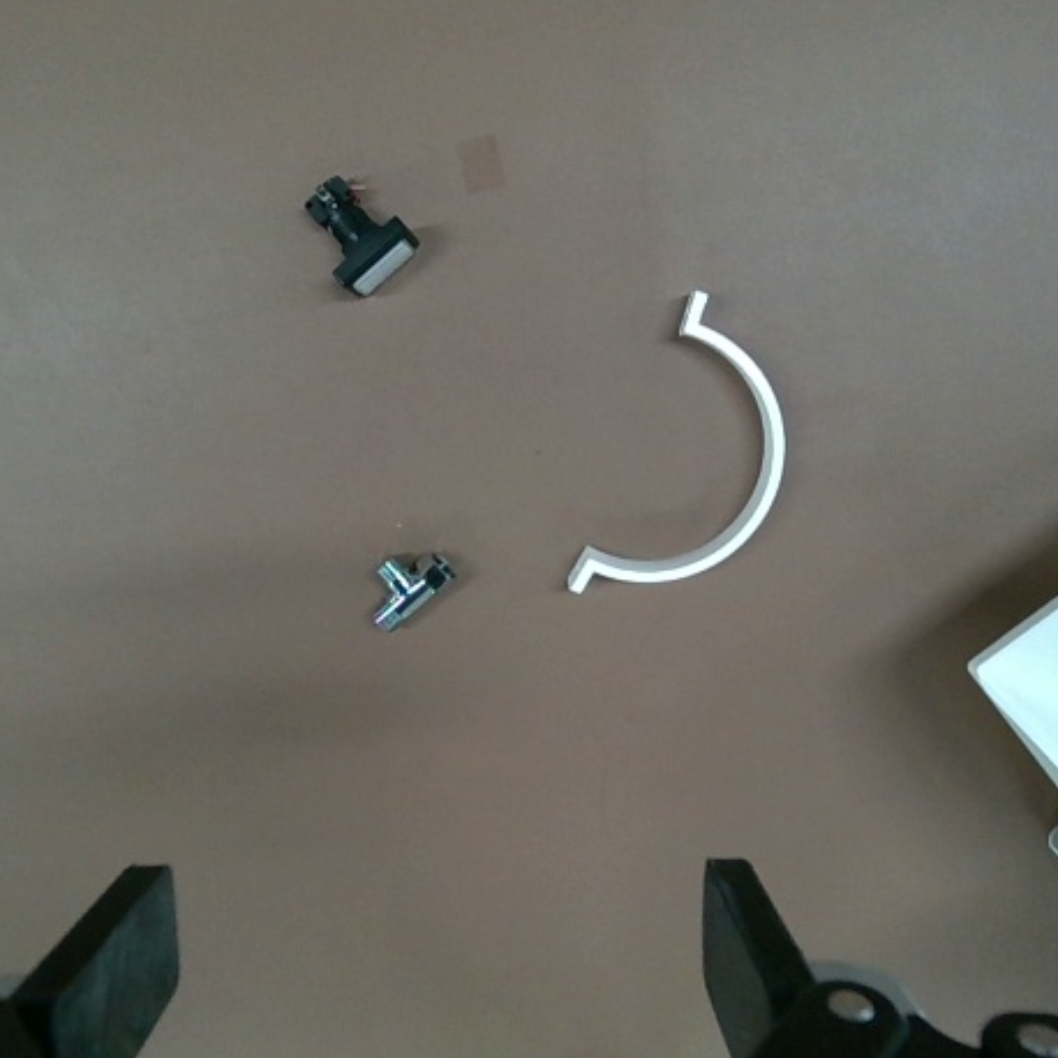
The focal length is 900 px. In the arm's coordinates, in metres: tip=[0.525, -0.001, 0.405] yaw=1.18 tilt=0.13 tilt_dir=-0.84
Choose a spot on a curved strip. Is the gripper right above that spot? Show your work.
Curved strip: at (594, 562)
Where the gripper would land: (522, 506)
Offset right in the picture ≈ 0.045 m
Offset up in the picture ≈ -0.033 m
Picture right, in the arm's axes = (cos(yaw), sin(yaw)) = (cos(1.18), sin(1.18)) = (0.381, 0.925)
Picture up, in the arm's axes = (-sin(yaw), cos(yaw)) = (-0.925, 0.381)
Move = offset right × picture right + offset up × picture up = 0.045 × (0.381, 0.925) + (-0.033) × (-0.925, 0.381) = (0.048, 0.029) m
Goal = tip + move = (0.525, -0.001) + (0.048, 0.029) = (0.573, 0.028) m
Length of the move = √(0.048² + 0.029²) = 0.056 m
Lined up (within 0.02 m)? 0.056 ≥ 0.02, so no
